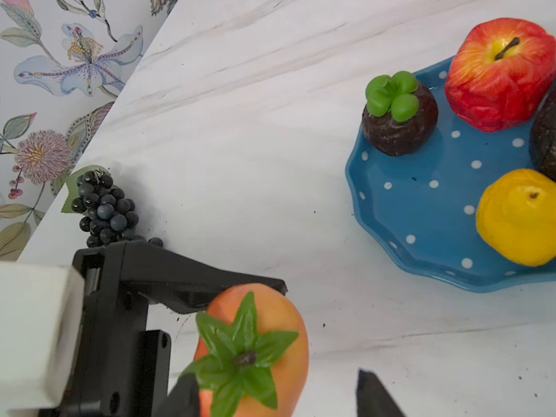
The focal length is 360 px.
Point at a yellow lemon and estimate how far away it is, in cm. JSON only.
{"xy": [529, 214], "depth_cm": 21.5}
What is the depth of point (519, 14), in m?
0.344
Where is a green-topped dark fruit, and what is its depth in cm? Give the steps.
Pixel: (401, 111)
Edges: (368, 84), (424, 141)
Span in the image = sqrt((424 - 368)**2 + (141 - 84)**2) = 80 px
Actual span ~ 6.4 cm
Depth = focal length * actual span / span in the image = 360 * 6.4 / 80 = 28.8 cm
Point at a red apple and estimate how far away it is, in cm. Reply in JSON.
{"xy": [504, 64], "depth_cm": 24.6}
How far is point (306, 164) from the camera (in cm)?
38.6
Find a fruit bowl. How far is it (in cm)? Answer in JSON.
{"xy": [418, 191], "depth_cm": 30.7}
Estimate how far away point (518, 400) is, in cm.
22.9
